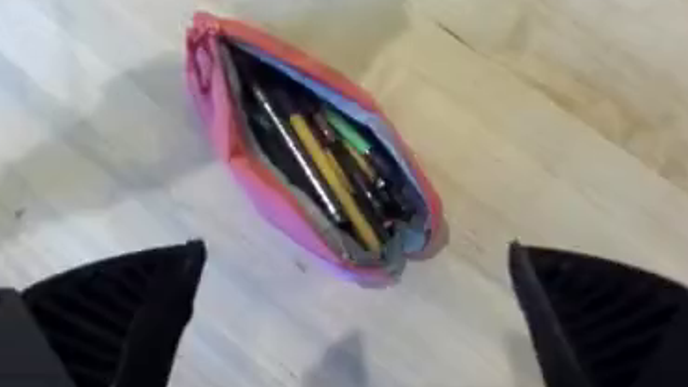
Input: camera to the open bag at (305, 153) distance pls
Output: 461 millimetres.
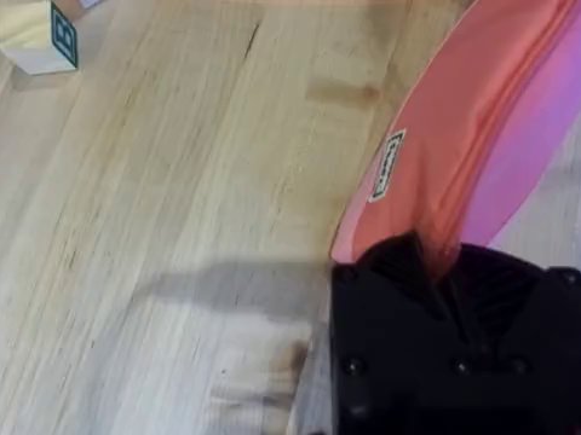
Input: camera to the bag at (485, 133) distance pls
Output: 167 millimetres.
